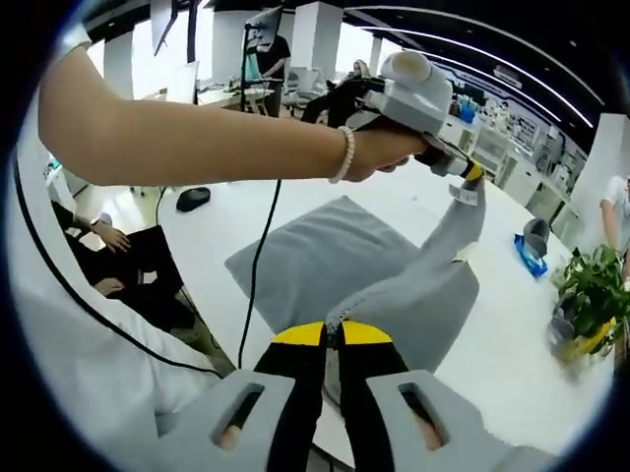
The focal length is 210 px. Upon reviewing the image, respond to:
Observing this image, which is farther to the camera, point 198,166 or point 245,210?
point 245,210

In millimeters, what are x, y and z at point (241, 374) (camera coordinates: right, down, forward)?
(-30, 51, 56)

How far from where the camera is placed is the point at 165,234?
380 millimetres

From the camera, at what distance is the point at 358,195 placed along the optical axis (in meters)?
0.546

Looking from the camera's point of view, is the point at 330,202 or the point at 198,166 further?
the point at 330,202

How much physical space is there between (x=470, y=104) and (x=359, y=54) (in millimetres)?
3178

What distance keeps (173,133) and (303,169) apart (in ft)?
0.357

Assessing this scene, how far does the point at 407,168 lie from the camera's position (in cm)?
70.9

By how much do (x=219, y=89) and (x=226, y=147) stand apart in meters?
3.021

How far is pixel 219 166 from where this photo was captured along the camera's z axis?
0.136 metres

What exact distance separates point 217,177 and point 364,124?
148 mm

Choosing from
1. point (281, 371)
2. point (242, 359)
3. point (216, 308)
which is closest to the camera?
point (281, 371)

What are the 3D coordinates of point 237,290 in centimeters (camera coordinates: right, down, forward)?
(-14.9, 10.2, 32.1)

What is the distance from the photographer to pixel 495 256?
0.439 meters

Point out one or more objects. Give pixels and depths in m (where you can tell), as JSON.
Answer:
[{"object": "grey towel", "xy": [320, 258], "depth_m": 0.388}, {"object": "black cable", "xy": [254, 265]}, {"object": "white table", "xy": [502, 359]}, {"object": "potted plant", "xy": [591, 290]}]

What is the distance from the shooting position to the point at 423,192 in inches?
23.80

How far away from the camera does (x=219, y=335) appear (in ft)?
0.853

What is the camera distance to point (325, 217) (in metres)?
0.468
